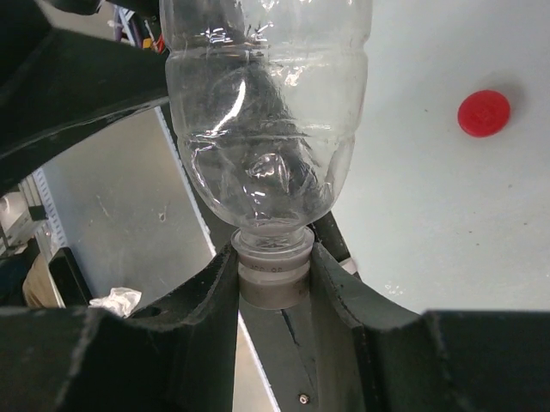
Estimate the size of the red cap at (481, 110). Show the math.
Physical size ≈ 3.2 cm
Opposite edges: (467, 96), (501, 130)
Size in the image = sqrt((501 - 467)^2 + (130 - 96)^2) = 48 px
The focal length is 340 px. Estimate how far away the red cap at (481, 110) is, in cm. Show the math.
Depth = focal length * physical size / size in the image = 340 * 3.2 / 48 = 22.7 cm
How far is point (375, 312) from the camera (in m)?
0.072
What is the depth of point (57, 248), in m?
0.621
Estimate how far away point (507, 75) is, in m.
0.225
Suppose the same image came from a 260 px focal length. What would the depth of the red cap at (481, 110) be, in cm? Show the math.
Depth = focal length * physical size / size in the image = 260 * 3.2 / 48 = 17.3 cm
